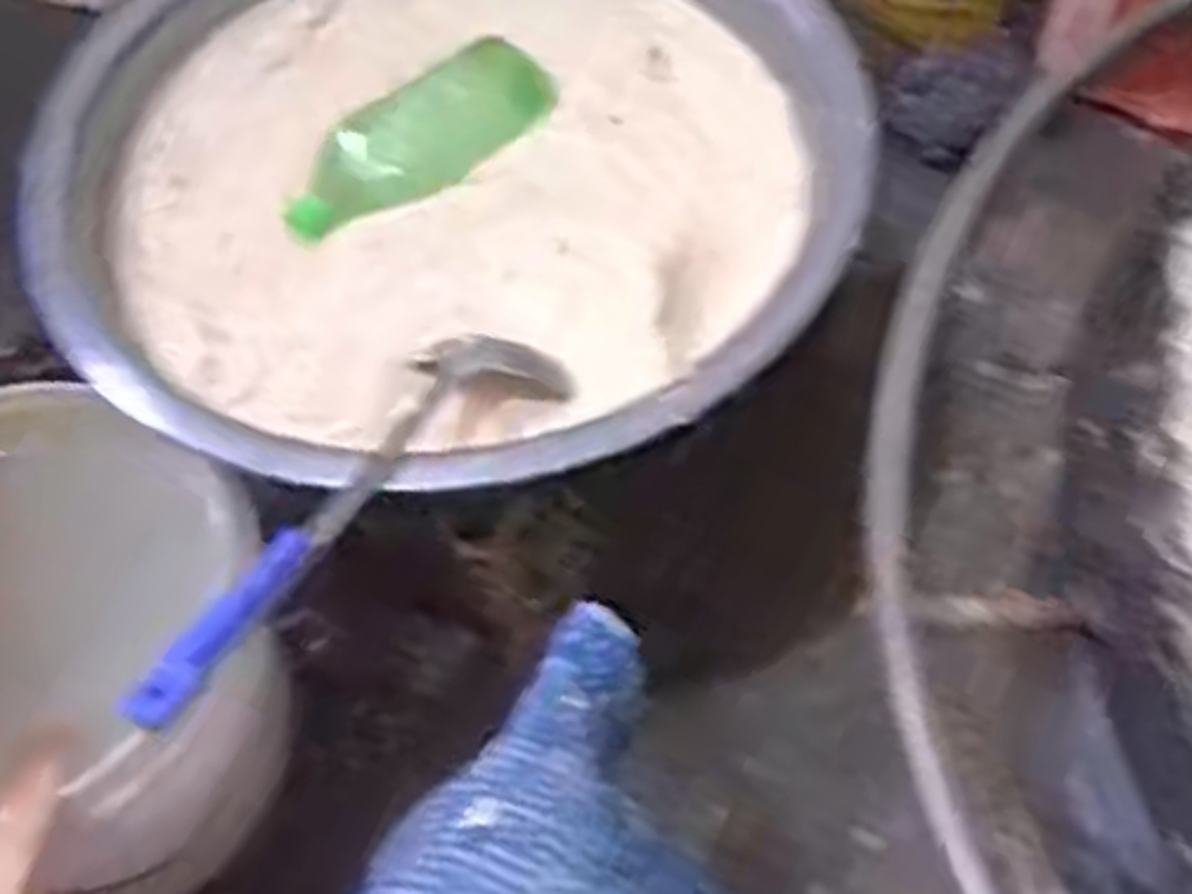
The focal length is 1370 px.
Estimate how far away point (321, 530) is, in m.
0.691
